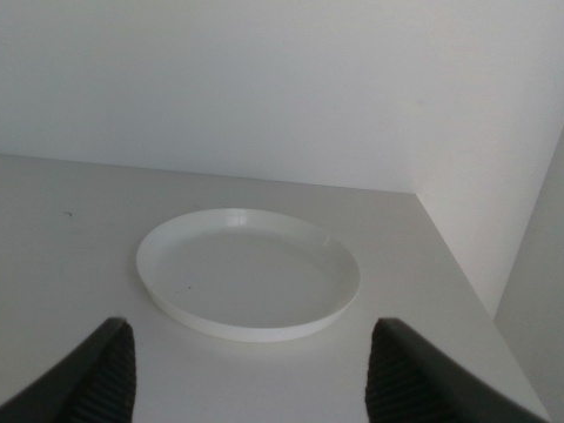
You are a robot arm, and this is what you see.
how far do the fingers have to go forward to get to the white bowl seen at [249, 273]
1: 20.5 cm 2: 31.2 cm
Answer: 2
